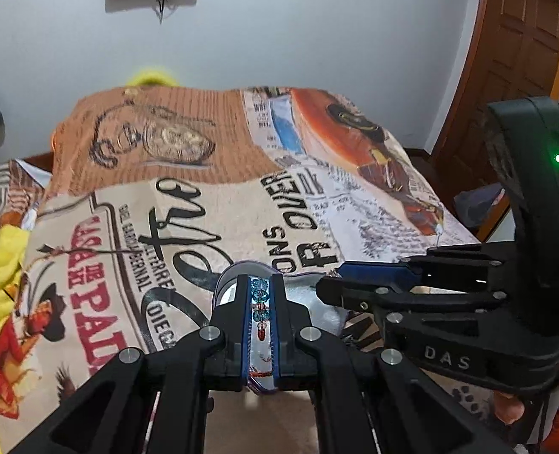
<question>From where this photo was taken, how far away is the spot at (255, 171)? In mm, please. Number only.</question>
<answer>387</answer>
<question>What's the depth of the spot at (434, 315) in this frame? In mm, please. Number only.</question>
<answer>91</answer>
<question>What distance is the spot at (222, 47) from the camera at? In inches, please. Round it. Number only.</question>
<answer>39</answer>
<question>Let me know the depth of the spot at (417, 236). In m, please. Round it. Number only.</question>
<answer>0.32</answer>
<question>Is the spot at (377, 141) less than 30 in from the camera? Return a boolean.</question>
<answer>true</answer>
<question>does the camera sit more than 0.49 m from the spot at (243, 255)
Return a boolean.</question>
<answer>false</answer>
